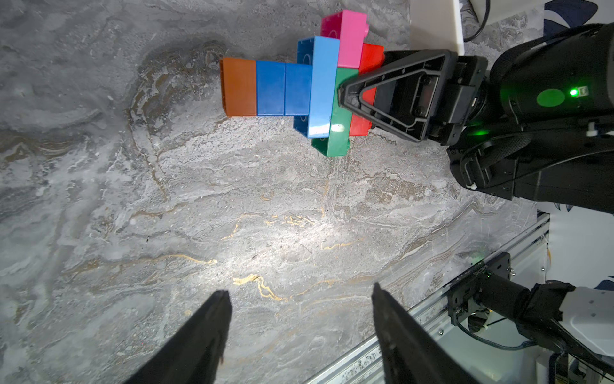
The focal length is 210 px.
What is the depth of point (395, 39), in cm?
28.8
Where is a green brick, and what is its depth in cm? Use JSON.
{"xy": [339, 133], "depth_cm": 18.1}
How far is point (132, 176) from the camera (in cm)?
18.9
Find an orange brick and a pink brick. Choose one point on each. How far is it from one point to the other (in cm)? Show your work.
Orange brick: at (239, 87), depth ≈ 13.9 cm
Pink brick: at (349, 32), depth ≈ 15.1 cm
Gap in the image plane ≈ 8.5 cm
Depth gap = 15.1 - 13.9 = 1.2 cm
Straight-line distance = √(gap in the image plane² + depth gap²) = √(8.5² + 1.2²) = 8.6 cm
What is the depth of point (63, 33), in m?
0.162
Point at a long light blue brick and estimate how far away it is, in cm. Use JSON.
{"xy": [320, 87], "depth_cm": 16.0}
